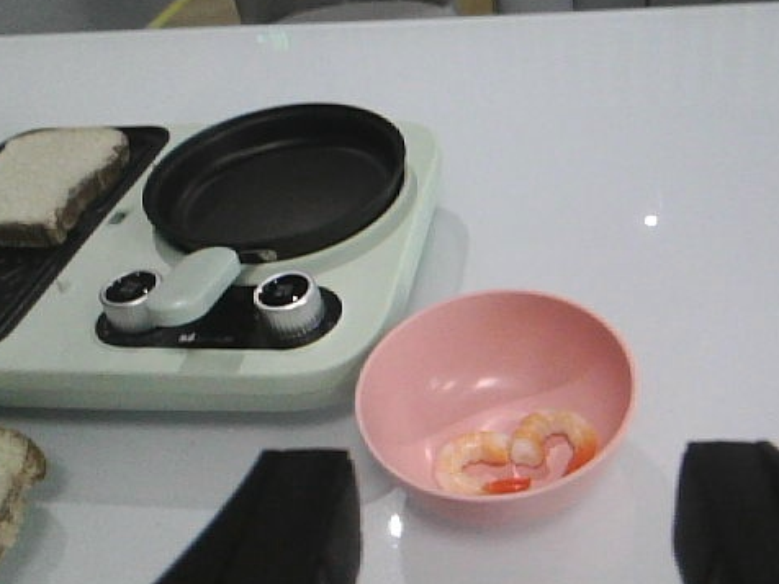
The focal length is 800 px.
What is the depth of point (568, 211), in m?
0.576
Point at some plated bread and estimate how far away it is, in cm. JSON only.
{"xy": [49, 172], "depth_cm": 53.9}
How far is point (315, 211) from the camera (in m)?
0.508
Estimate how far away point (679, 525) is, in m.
0.111
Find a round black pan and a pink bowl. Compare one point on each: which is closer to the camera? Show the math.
Round black pan: pixel (282, 180), depth: about 54.1 cm
Pink bowl: pixel (486, 359), depth: about 42.7 cm
Compare the depths: 42.7 < 54.1
Closer to the camera: pink bowl
